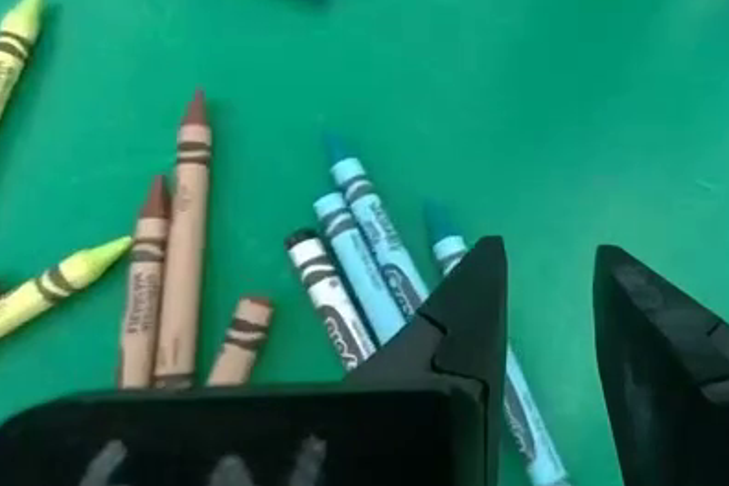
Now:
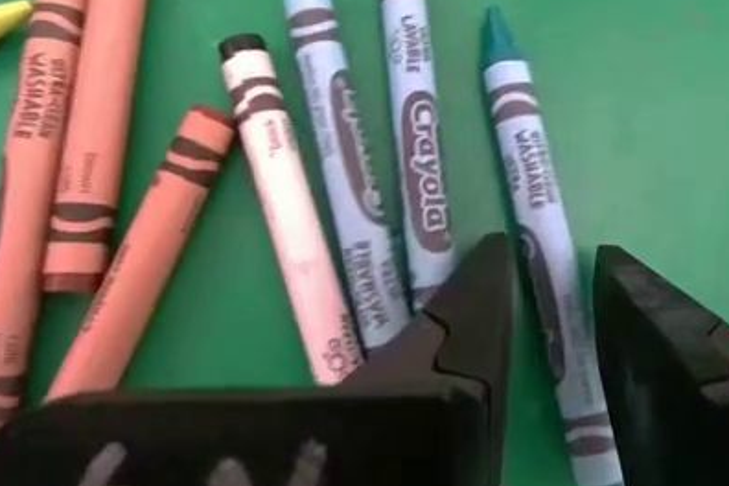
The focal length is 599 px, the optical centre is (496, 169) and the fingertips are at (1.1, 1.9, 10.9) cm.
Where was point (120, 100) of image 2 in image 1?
[193, 298]
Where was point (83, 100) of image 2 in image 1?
[169, 299]
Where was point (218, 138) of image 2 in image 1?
[261, 316]
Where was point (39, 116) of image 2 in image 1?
[141, 317]
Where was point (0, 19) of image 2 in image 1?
[115, 250]
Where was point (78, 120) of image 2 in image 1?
[167, 314]
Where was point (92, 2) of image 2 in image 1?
[171, 233]
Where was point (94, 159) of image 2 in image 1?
[178, 341]
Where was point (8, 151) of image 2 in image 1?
[123, 344]
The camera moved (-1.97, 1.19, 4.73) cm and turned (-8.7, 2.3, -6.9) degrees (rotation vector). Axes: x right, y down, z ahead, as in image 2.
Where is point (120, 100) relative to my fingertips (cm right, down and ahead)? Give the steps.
Same point in image 1: (193, 298)
Lens distortion: small
Without the rotation = (193, 298) rotated by (8.7, -2.3, 6.9) degrees = (159, 168)
Shift in y = 168 - 100 = 68 px
Pixels from centre = 168 - 169 = -1 px
Depth = (focal length · move down - pixels from centre · move ahead) / shift = (599 · 1.19 - (-1) · 4.73) / 68 = (712.81 - (-4.73)) / 68 = 717.54 / 68 = 10.6 cm
Right of the camera = (x - centre x) · depth / focal length = (120 - 496) · 10.6 / 599 = -6.7 cm
Down from the camera = (y - centre y) · depth / focal length = (100 - 169) · 10.6 / 599 = -1.2 cm
From the fingertips = (right, down, depth) - fingertips = (-6.7, -1.2, 10.6) - (1.1, 1.9, 10.9) = (-7.8, -3.1, -0.3) cm
Between the fingers? no
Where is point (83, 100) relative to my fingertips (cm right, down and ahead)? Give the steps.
Same point in image 1: (169, 299)
Lens distortion: small
Without the rotation = (169, 299) rotated by (8.7, -2.3, 6.9) degrees = (135, 167)
Shift in y = 167 - 100 = 67 px
Pixels from centre = 167 - 169 = -2 px
Depth = (focal length · move down - pixels from centre · move ahead) / shift = (599 · 1.19 - (-2) · 4.73) / 67 = (712.81 - (-9.46)) / 67 = 722.27 / 67 = 10.8 cm
Right of the camera = (x - centre x) · depth / focal length = (83 - 496) · 10.8 / 599 = -7.4 cm
Down from the camera = (y - centre y) · depth / focal length = (100 - 169) · 10.8 / 599 = -1.2 cm
From the fingertips = (right, down, depth) - fingertips = (-7.4, -1.2, 10.8) - (1.1, 1.9, 10.9) = (-8.5, -3.1, -0.1) cm
Between the fingers? no
